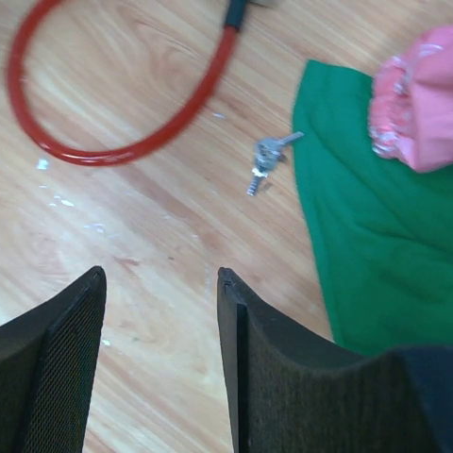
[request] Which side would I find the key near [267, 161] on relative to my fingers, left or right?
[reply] Right!
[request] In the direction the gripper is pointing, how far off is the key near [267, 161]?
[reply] About 18.1 centimeters along the axis.
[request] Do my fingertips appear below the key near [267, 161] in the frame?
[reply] Yes.
